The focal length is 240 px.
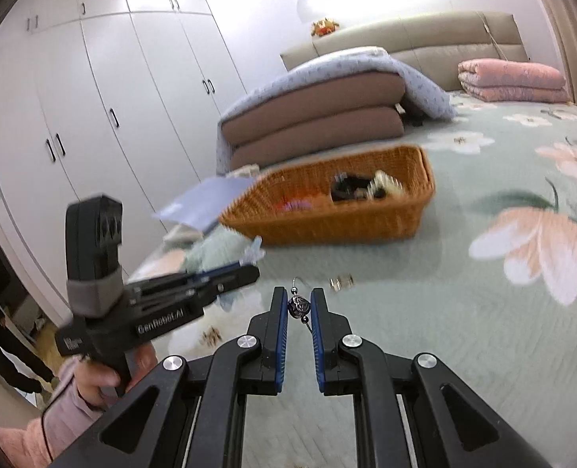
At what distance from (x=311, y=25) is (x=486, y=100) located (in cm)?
144.7

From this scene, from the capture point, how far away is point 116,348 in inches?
4.34

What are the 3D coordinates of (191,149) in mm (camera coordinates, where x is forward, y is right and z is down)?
(1466, -650, -561)

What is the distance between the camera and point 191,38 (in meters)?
1.375

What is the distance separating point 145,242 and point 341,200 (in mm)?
1218

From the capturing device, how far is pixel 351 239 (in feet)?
0.931

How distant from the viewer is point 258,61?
5.722ft

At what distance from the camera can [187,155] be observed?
1.434 metres

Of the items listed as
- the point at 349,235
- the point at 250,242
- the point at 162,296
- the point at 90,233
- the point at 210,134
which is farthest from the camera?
the point at 210,134

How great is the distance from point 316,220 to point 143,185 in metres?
1.255

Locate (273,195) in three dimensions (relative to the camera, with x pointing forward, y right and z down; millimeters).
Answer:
(447, -28, -71)

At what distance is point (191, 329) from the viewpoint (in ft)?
0.863

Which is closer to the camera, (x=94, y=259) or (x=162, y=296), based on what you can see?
(x=94, y=259)

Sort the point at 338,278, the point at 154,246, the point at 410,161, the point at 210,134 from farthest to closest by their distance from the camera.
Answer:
the point at 210,134 > the point at 154,246 > the point at 410,161 > the point at 338,278

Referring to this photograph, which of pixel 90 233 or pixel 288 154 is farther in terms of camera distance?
pixel 288 154

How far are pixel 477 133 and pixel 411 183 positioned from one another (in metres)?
0.382

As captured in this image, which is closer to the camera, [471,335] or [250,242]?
[471,335]

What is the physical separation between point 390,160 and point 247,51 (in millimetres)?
2114

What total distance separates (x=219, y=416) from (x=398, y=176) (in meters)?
0.382

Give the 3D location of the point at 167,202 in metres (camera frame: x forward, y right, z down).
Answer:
(1.304, -0.712, -0.186)

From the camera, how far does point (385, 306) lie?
194 millimetres

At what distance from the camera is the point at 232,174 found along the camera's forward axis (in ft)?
2.339

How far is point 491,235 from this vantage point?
19.4cm
